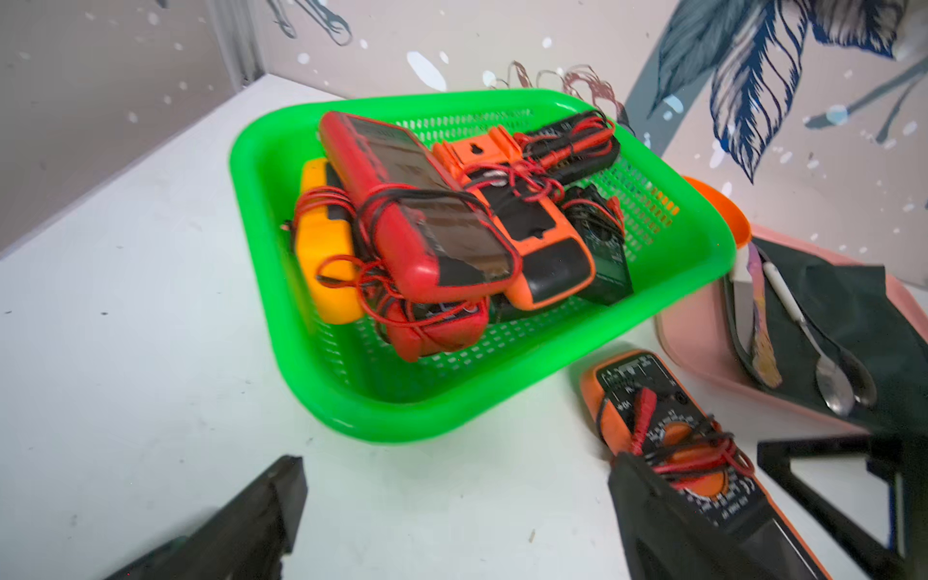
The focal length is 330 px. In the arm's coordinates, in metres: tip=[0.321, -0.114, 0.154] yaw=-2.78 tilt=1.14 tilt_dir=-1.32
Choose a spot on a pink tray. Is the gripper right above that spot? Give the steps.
Pink tray: pixel (691, 323)
Spot straight below the gripper: (409, 513)
Error right in the picture ≈ 0.282 m
Error up in the picture ≈ 0.158 m
Picture right, in the arm's axes = (cos(yaw), sin(yaw)) = (cos(-2.78), sin(-2.78)) = (-0.935, -0.354)
Picture up, in the arm's axes = (-sin(yaw), cos(yaw)) = (0.354, -0.935)
Move = error right * picture right + error up * picture up = 0.282 * (-0.935, -0.354) + 0.158 * (0.354, -0.935) = (-0.208, -0.248) m
Goal = tip + move = (0.321, -0.114) + (-0.208, -0.248) = (0.113, -0.362) m
Distance to move = sqrt((-0.208)^2 + (-0.248)^2) = 0.324 m
Lined up (within 0.02 m)? 0.324 >= 0.02, so no
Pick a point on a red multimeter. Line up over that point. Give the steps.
Red multimeter: pixel (442, 248)
Spot straight below the gripper: (409, 513)
Error right in the picture ≈ -0.003 m
Error up in the picture ≈ 0.105 m
Picture right, in the arm's axes = (cos(yaw), sin(yaw)) = (cos(-2.78), sin(-2.78)) = (-0.935, -0.354)
Picture up, in the arm's axes = (-sin(yaw), cos(yaw)) = (0.354, -0.935)
Move = error right * picture right + error up * picture up = -0.003 * (-0.935, -0.354) + 0.105 * (0.354, -0.935) = (0.040, -0.097) m
Goal = tip + move = (0.321, -0.114) + (0.040, -0.097) = (0.361, -0.211) m
Distance to move = sqrt(0.040^2 + (-0.097)^2) = 0.105 m
Lined up before the move (within 0.02 m)? 0.105 >= 0.02, so no
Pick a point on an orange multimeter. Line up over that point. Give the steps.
Orange multimeter: pixel (649, 417)
Spot straight below the gripper: (409, 513)
Error right in the picture ≈ 0.157 m
Error up in the picture ≈ 0.050 m
Picture right, in the arm's axes = (cos(yaw), sin(yaw)) = (cos(-2.78), sin(-2.78)) = (-0.935, -0.354)
Picture up, in the arm's axes = (-sin(yaw), cos(yaw)) = (0.354, -0.935)
Move = error right * picture right + error up * picture up = 0.157 * (-0.935, -0.354) + 0.050 * (0.354, -0.935) = (-0.129, -0.102) m
Goal = tip + move = (0.321, -0.114) + (-0.129, -0.102) = (0.192, -0.216) m
Distance to move = sqrt((-0.129)^2 + (-0.102)^2) = 0.164 m
Lined up before the move (within 0.02 m)? 0.164 >= 0.02, so no
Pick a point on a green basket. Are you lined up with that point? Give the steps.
Green basket: pixel (665, 250)
Spot straight below the gripper: (409, 513)
Error right in the picture ≈ 0.235 m
Error up in the picture ≈ 0.206 m
Picture right, in the arm's axes = (cos(yaw), sin(yaw)) = (cos(-2.78), sin(-2.78)) = (-0.935, -0.354)
Picture up, in the arm's axes = (-sin(yaw), cos(yaw)) = (0.354, -0.935)
Move = error right * picture right + error up * picture up = 0.235 * (-0.935, -0.354) + 0.206 * (0.354, -0.935) = (-0.147, -0.276) m
Goal = tip + move = (0.321, -0.114) + (-0.147, -0.276) = (0.174, -0.390) m
Distance to move = sqrt((-0.147)^2 + (-0.276)^2) = 0.313 m
Lined up (within 0.02 m)? 0.313 >= 0.02, so no
